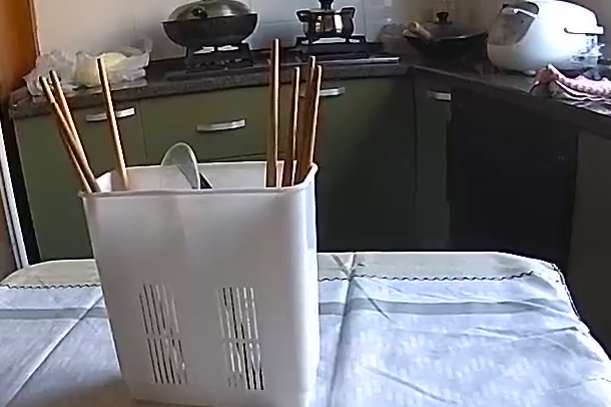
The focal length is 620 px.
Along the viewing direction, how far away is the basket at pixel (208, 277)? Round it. about 37cm
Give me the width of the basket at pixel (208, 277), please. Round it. about 14cm
